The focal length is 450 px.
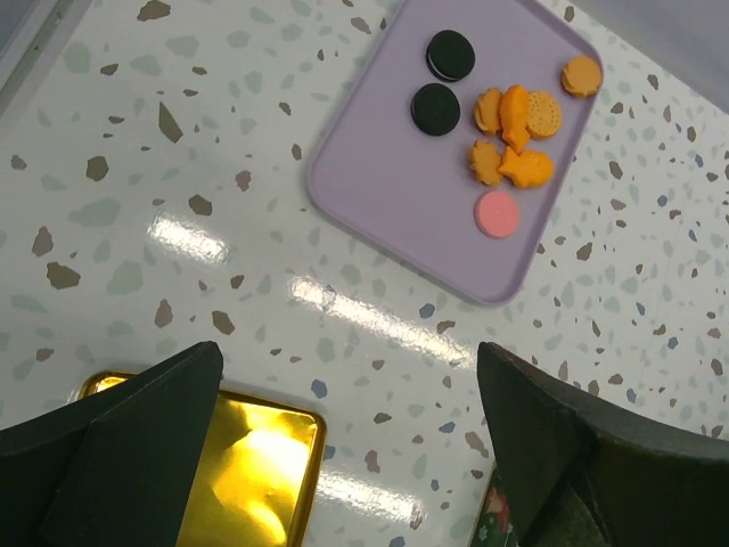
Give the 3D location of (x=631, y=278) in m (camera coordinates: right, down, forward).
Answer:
(0.276, 0.002, 0.467)

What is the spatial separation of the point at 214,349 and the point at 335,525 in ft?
0.899

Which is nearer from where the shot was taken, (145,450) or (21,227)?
(145,450)

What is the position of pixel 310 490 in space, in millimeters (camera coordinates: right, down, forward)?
(-48, 166, 343)

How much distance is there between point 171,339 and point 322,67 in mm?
256

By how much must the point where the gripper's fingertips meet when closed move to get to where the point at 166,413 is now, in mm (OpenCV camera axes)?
(-42, 9, -41)

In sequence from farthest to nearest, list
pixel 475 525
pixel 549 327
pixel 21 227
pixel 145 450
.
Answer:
1. pixel 549 327
2. pixel 475 525
3. pixel 21 227
4. pixel 145 450

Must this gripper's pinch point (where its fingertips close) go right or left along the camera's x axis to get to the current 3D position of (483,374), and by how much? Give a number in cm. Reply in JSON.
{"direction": "right", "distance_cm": 4.3}

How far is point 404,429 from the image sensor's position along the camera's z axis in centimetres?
37.6

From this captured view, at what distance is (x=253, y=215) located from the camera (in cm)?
35.3

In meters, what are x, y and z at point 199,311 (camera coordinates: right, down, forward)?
(-0.130, 0.026, 0.335)

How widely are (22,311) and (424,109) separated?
34.7 centimetres

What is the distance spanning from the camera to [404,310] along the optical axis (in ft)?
1.265

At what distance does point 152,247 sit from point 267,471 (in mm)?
189

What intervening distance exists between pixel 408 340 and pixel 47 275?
0.903 ft

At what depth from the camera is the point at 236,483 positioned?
330 millimetres

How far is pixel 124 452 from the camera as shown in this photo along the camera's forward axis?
88mm

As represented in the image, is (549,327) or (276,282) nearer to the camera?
(276,282)

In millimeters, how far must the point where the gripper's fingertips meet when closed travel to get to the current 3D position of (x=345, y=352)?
222

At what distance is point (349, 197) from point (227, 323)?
0.142 m

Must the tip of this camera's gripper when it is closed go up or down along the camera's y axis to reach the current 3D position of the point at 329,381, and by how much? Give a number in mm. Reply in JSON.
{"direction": "down", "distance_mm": 60}

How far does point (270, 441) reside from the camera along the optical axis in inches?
13.34

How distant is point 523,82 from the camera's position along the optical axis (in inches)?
17.34

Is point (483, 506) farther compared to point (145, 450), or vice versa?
point (483, 506)

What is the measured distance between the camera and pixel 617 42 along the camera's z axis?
1.611 feet

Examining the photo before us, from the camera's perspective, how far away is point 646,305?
1.544 ft

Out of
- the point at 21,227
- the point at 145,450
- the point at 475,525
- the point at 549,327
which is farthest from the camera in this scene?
the point at 549,327
